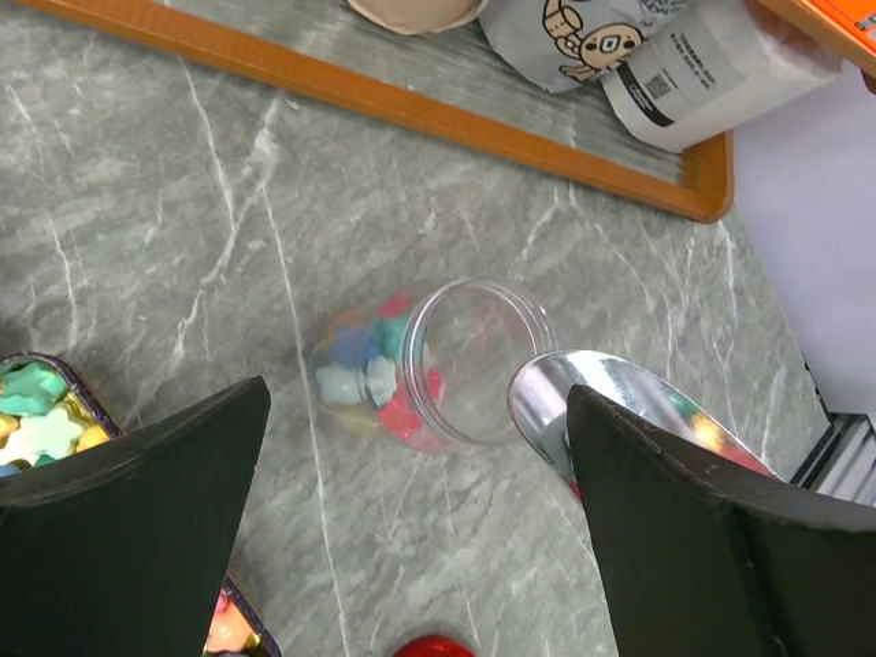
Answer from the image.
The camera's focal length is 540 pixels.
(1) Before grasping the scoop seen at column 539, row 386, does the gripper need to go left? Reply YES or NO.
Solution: NO.
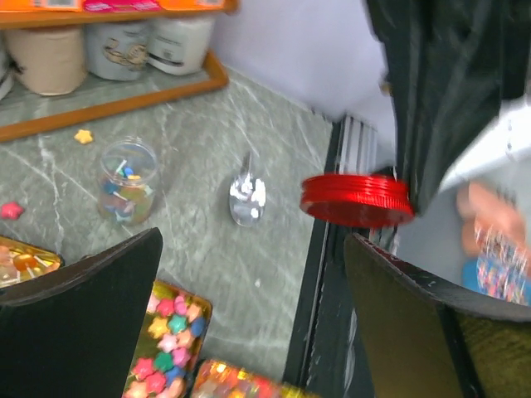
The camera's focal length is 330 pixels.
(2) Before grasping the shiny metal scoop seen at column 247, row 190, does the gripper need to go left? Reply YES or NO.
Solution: YES.
